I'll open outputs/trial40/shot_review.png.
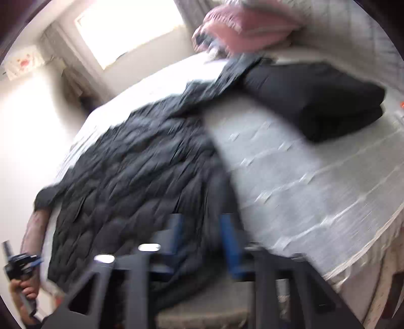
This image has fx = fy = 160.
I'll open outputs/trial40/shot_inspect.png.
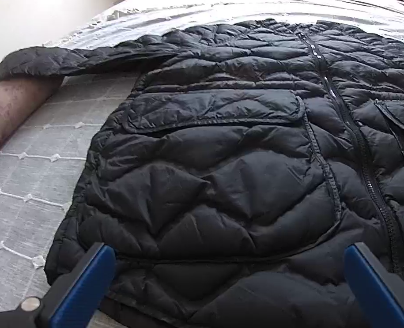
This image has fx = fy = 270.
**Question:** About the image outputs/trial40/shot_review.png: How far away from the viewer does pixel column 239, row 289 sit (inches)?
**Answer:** 5.6 inches

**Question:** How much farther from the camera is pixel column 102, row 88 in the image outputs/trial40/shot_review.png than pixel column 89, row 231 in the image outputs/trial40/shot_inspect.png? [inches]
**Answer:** 67.6 inches

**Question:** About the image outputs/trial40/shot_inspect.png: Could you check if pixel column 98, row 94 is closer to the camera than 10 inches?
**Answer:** no

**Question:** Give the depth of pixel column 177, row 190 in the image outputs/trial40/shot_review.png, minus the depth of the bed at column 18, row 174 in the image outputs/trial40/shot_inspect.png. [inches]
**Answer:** -3.1 inches

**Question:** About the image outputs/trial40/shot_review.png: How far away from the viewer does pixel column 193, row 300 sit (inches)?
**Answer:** 5.8 inches

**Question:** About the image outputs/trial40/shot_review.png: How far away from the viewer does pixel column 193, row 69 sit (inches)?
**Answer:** 30.3 inches

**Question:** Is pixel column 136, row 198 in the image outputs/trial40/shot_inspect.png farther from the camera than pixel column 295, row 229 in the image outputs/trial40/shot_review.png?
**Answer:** yes

